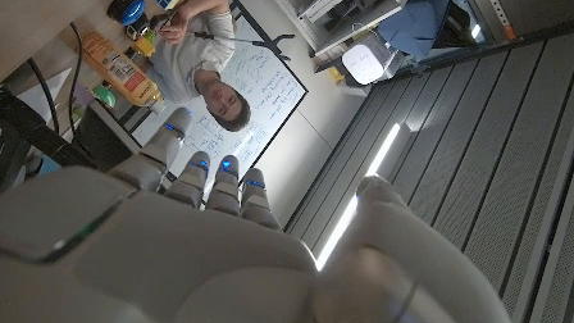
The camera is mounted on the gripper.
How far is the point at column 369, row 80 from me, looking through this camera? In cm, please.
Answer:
approximately 203.1 cm
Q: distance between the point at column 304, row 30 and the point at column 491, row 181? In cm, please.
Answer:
approximately 157.6 cm
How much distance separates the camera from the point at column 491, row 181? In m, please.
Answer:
approximately 1.440 m
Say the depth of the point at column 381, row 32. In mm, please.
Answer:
approximately 1862 mm
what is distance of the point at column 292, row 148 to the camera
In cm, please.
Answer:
approximately 245.0 cm
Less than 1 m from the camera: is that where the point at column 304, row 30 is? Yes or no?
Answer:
no
